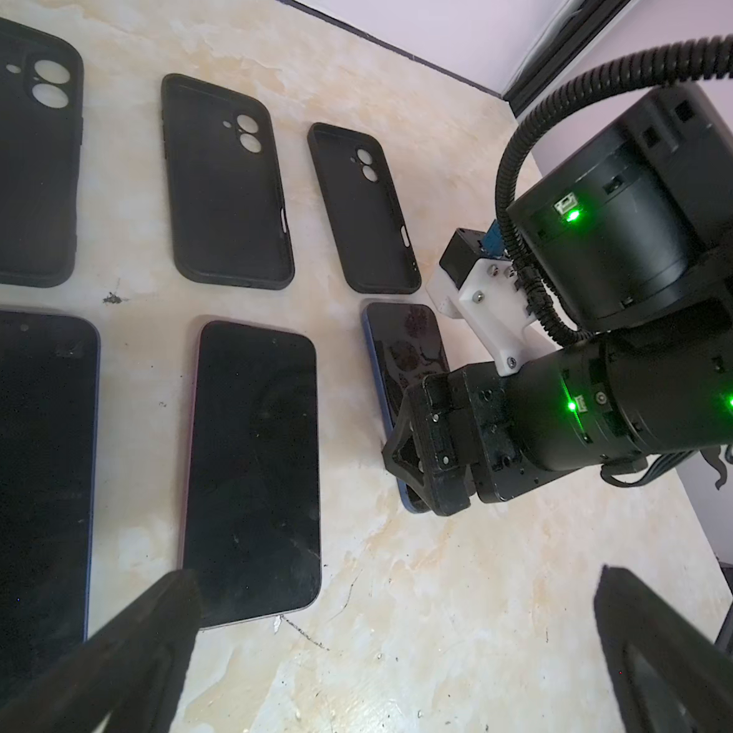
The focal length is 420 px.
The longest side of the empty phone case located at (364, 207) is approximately 0.155 meters.
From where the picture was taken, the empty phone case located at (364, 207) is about 0.363 meters away.
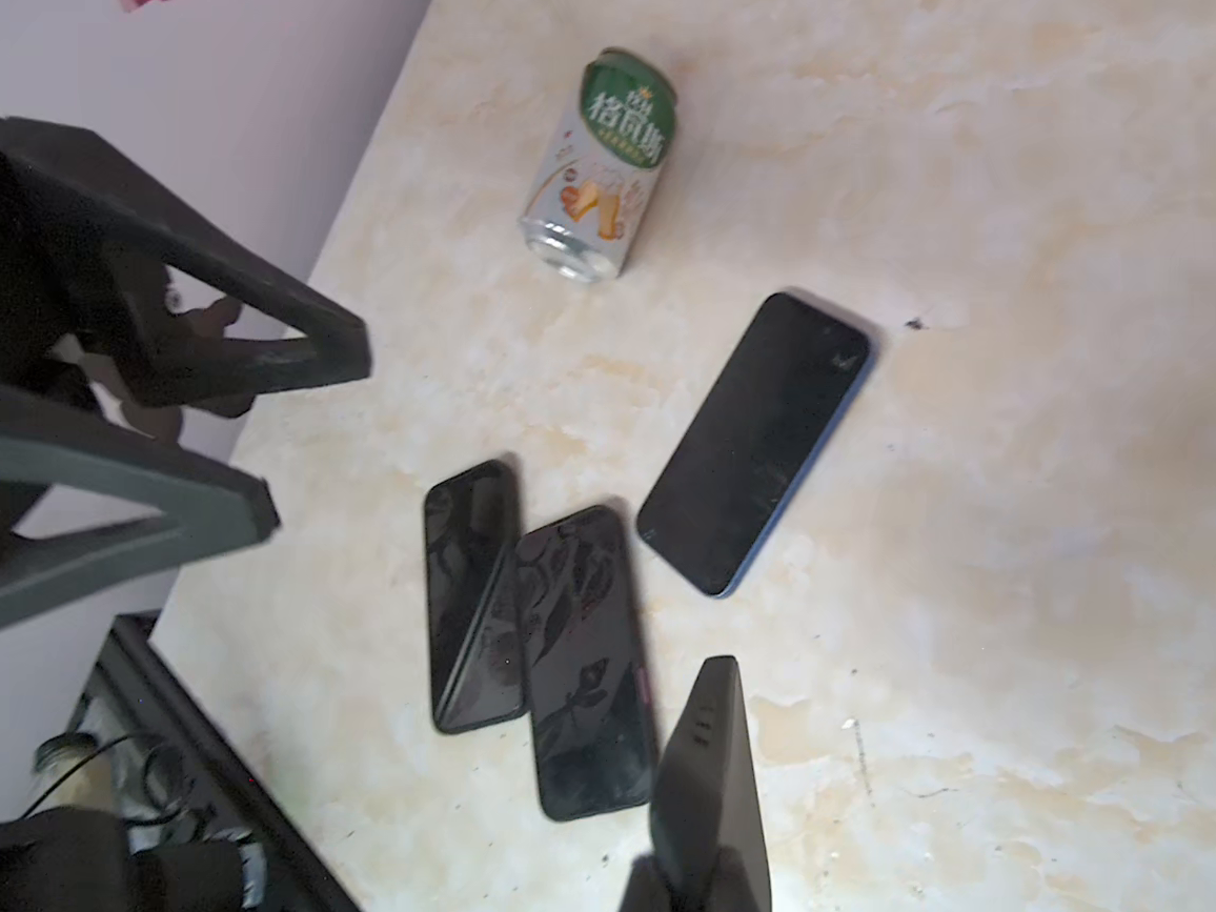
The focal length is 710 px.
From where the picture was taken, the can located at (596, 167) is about 0.401 meters away.
